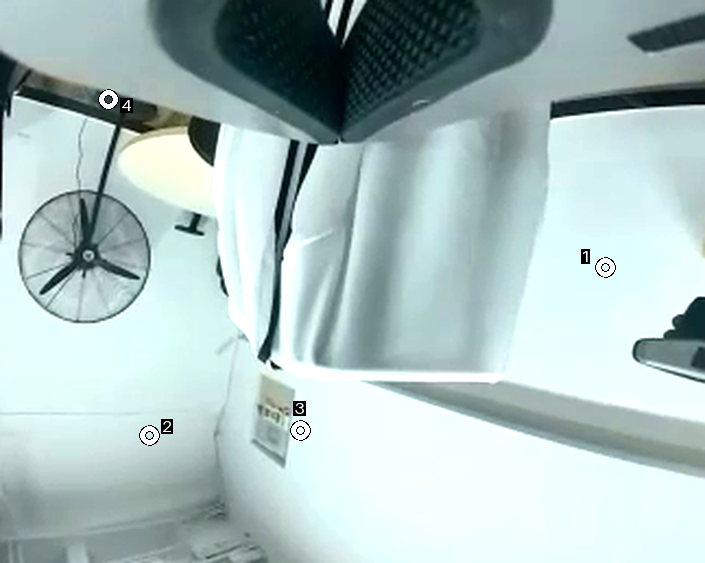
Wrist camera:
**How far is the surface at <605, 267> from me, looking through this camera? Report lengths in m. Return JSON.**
{"value_m": 1.16}

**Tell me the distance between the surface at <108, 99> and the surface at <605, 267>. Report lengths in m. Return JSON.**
{"value_m": 2.87}

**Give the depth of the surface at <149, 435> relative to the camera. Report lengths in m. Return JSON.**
{"value_m": 2.15}

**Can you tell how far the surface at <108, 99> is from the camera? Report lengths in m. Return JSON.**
{"value_m": 1.70}

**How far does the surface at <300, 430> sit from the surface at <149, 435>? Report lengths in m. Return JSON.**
{"value_m": 1.29}

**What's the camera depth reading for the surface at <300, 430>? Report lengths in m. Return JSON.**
{"value_m": 1.96}

